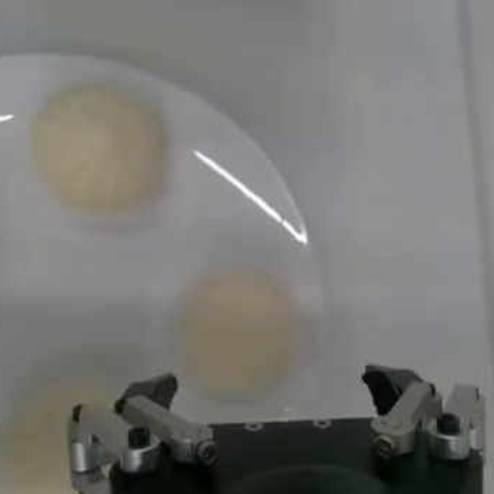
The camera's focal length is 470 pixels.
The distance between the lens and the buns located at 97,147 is 30.8 centimetres.
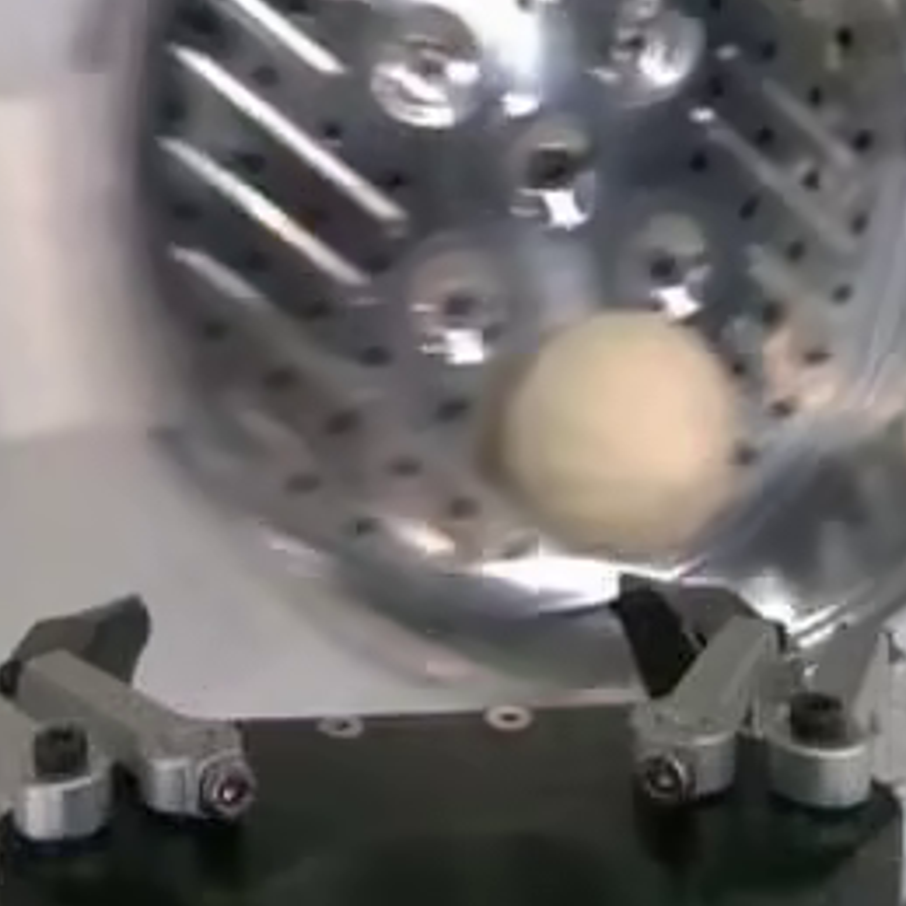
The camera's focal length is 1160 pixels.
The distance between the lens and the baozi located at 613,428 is 34.2 centimetres.
